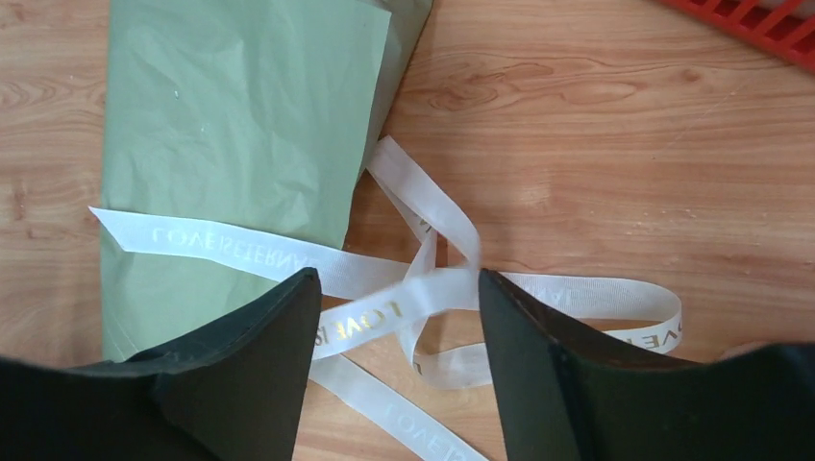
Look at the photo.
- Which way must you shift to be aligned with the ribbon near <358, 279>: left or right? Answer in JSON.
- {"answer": "left"}
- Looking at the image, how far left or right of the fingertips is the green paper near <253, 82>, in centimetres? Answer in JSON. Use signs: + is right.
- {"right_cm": -8}
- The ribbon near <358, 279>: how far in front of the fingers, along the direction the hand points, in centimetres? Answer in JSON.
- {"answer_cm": 4}
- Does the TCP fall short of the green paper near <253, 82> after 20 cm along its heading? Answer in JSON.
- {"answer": false}
